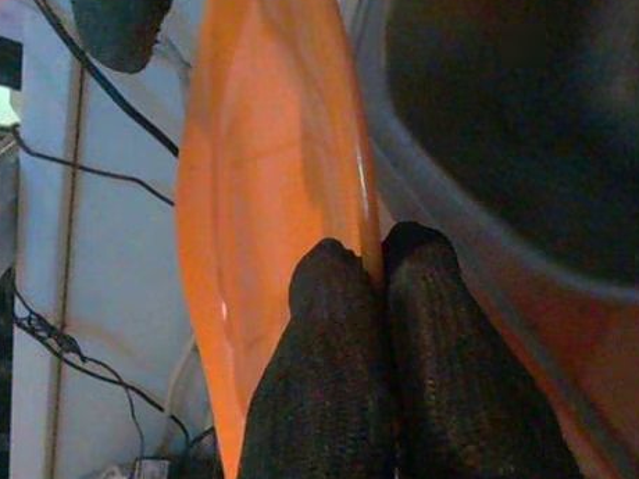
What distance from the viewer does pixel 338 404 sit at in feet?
0.202

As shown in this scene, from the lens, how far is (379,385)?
6.5 cm

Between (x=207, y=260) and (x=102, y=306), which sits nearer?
(x=207, y=260)

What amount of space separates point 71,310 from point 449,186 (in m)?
0.435

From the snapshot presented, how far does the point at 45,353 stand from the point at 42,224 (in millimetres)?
134

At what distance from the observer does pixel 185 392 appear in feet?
1.938

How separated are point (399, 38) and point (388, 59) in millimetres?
17

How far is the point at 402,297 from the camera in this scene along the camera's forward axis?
7.6cm

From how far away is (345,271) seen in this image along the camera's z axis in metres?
0.081

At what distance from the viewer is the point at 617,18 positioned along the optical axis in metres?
0.349

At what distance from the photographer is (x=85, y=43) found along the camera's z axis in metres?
0.119

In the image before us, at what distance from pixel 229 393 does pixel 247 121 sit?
0.424 ft

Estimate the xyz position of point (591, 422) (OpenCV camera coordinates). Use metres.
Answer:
(0.063, 0.042, 0.128)

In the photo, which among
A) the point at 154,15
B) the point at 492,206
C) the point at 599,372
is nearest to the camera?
the point at 154,15

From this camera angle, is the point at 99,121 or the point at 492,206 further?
the point at 99,121

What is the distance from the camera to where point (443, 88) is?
33.2 centimetres

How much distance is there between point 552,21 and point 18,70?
0.430 meters

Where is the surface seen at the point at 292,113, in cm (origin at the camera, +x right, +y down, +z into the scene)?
(-0.8, -3.8, 16.5)

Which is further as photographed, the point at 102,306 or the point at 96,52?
the point at 102,306

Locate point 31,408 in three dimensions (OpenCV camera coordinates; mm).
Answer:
(-291, 171, 565)

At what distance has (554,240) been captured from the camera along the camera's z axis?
7.04 inches

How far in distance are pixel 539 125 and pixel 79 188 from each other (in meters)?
0.371

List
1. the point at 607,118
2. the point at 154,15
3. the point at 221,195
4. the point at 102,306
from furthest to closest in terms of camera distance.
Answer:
the point at 102,306 > the point at 607,118 > the point at 221,195 > the point at 154,15
